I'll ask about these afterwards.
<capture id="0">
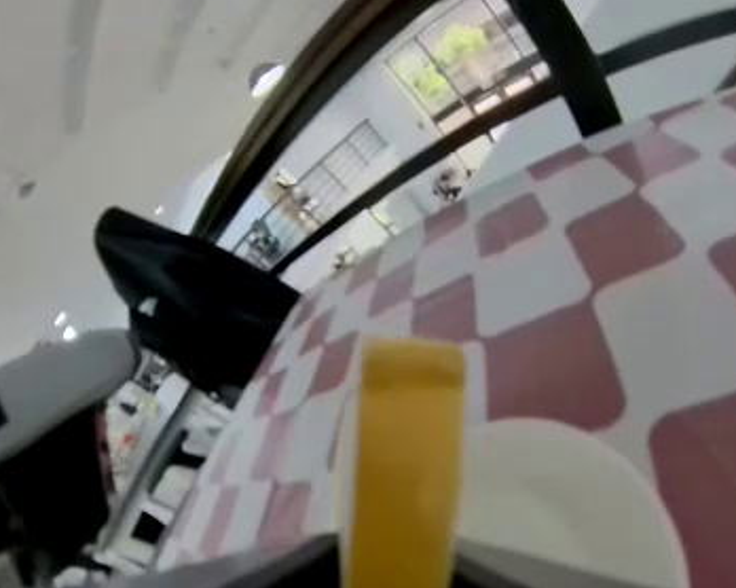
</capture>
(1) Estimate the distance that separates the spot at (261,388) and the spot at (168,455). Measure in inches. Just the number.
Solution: 28.2
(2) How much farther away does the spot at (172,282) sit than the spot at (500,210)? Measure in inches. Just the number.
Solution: 6.8
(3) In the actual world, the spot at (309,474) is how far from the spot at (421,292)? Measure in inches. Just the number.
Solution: 7.7
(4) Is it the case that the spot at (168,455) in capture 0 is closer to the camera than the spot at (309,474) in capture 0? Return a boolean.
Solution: False
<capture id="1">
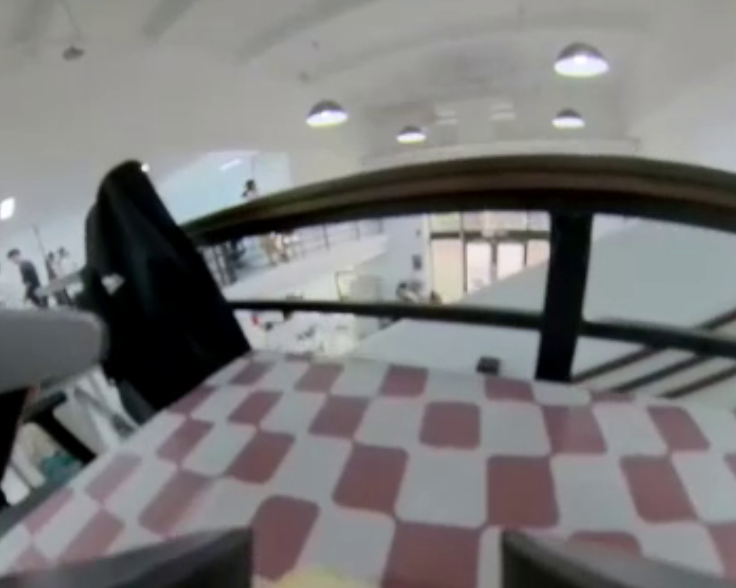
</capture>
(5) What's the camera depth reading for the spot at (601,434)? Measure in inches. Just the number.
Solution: 10.9
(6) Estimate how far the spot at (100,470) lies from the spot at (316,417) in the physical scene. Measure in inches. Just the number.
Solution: 12.6
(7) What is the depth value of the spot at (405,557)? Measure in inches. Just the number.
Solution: 7.3
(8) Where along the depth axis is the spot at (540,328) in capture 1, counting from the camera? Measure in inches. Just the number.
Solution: 18.0
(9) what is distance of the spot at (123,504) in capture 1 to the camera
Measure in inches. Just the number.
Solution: 10.1
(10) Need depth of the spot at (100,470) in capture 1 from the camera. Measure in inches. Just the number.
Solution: 12.4
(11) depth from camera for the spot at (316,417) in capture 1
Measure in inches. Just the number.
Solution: 15.0
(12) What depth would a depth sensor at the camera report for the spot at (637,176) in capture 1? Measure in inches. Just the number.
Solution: 13.0
